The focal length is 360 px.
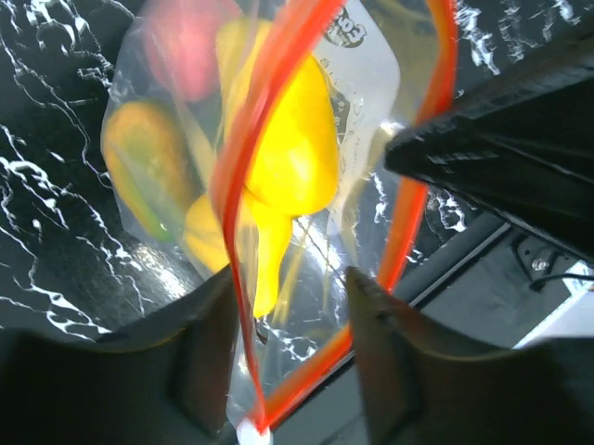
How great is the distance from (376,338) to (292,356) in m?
0.30

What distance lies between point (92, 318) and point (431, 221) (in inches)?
13.43

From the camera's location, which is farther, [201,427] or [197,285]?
[197,285]

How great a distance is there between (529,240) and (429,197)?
133 millimetres

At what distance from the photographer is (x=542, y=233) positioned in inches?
4.47

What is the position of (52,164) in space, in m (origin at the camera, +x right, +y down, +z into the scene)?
(-0.204, -0.051, 0.297)

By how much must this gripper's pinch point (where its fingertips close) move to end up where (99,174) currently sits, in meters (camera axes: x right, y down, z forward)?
(-0.167, -0.063, 0.157)

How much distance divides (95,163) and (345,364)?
0.31 metres

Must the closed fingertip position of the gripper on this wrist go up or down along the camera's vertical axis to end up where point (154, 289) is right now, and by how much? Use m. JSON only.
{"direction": "down", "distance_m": 0.039}

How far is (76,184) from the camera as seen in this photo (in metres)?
0.30

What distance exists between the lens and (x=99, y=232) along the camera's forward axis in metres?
0.31

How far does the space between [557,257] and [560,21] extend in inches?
10.07

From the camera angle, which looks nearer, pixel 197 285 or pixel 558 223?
pixel 558 223

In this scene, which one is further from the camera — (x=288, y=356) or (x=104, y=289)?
(x=288, y=356)

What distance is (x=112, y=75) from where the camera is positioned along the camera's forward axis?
0.30m

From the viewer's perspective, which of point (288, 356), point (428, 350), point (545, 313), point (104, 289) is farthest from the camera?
point (545, 313)

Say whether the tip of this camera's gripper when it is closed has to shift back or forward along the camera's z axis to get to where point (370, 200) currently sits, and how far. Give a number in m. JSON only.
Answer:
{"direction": "forward", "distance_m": 0.214}

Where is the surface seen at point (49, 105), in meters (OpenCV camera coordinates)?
(-0.202, -0.098, 0.291)

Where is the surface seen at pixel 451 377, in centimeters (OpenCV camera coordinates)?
(2.0, 2.0, 4.8)

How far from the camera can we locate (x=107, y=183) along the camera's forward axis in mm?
308

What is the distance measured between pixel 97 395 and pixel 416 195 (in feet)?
0.44

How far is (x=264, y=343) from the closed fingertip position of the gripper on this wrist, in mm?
235

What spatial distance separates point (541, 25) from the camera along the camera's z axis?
376 mm

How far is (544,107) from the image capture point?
0.316 ft

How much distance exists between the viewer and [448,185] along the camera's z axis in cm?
13.1

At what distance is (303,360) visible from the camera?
1.218 feet

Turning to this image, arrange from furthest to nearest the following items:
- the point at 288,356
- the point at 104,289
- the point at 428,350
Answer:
the point at 288,356 → the point at 104,289 → the point at 428,350
